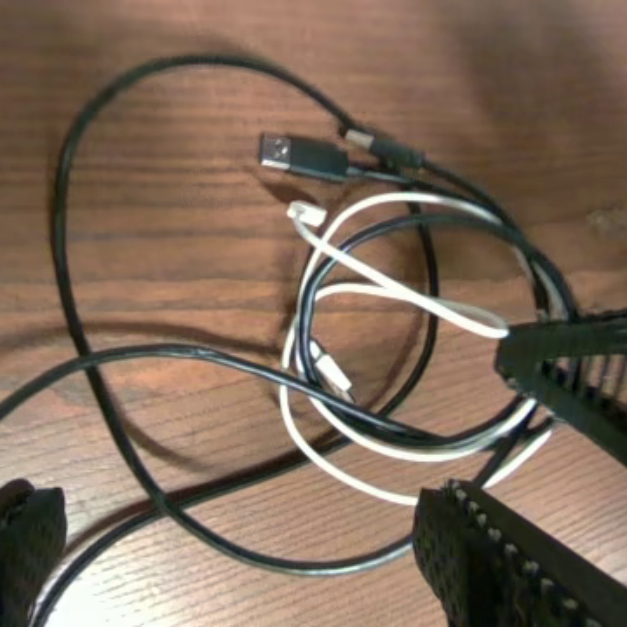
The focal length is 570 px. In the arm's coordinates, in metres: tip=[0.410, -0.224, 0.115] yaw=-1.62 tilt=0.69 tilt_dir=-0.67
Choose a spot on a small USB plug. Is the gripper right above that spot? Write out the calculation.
Small USB plug: at (312, 157)
Where the gripper would land: (89, 432)
Gap right in the image ≈ 0.089 m
Gap up in the image ≈ 0.116 m
Image right, in the arm's axes = (cos(yaw), sin(yaw)) = (cos(-1.62), sin(-1.62)) = (-0.049, -0.999)
Image up, in the arm's axes = (-sin(yaw), cos(yaw)) = (0.999, -0.049)
Move = gap right · image right + gap up · image up = 0.089 · (-0.049, -0.999) + 0.116 · (0.999, -0.049) = (0.112, -0.095) m
New position = tip + move = (0.410, -0.224) + (0.112, -0.095) = (0.522, -0.319) m
Distance to move = √(0.112² + (-0.095)²) = 0.147 m
Lined up (within 0.02 m)? 0.147 ≥ 0.02, so no
